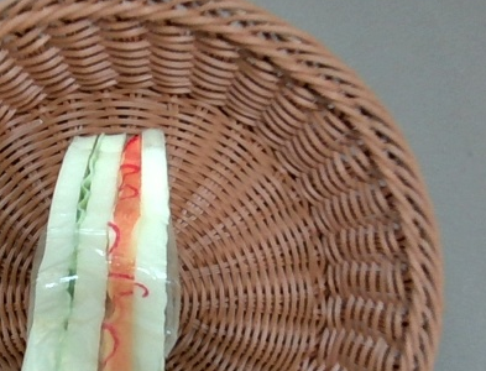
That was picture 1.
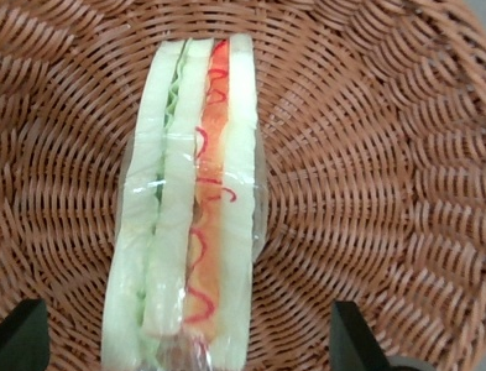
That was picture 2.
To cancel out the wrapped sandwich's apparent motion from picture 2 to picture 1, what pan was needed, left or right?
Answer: left
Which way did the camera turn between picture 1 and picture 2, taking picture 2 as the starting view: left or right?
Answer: right
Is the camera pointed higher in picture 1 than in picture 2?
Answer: yes
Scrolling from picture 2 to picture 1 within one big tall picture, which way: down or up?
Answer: up
